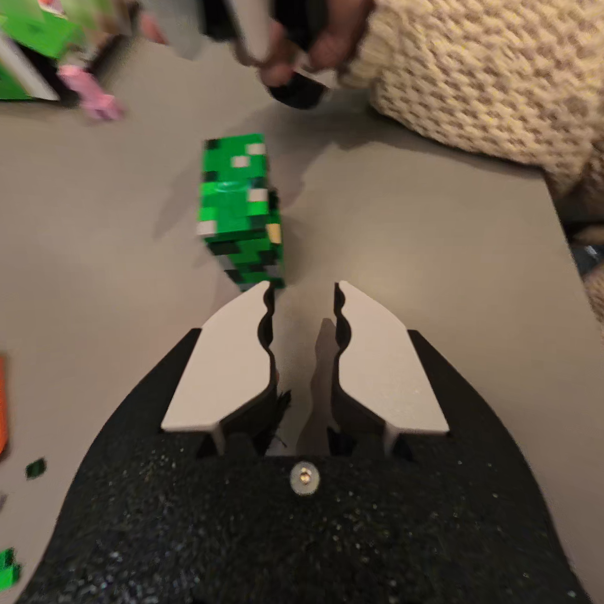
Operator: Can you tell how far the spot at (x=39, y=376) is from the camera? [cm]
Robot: It's roughly 16.7 cm from the lens.
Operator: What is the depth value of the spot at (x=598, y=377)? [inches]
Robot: That's 5.6 in.
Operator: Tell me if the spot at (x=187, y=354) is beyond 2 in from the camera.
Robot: yes
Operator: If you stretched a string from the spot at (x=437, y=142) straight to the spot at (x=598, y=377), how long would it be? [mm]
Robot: Around 201 mm.
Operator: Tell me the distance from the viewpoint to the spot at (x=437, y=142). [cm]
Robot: About 21.8 cm from the camera.
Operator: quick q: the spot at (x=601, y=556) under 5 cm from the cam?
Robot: no
